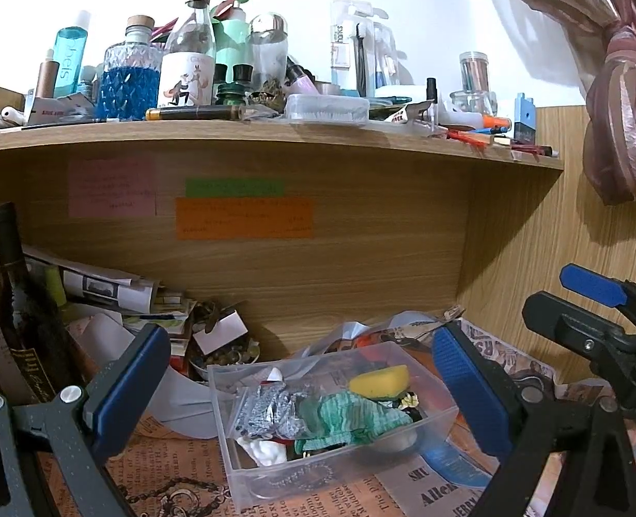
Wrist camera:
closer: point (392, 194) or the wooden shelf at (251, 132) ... The wooden shelf at (251, 132).
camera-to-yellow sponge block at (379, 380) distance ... 32 centimeters.
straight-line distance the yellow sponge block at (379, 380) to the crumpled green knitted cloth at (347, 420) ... 7 centimeters.
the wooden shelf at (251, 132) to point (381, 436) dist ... 29 centimeters.
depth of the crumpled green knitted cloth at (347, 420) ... 26 centimeters.
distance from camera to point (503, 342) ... 49 centimeters.
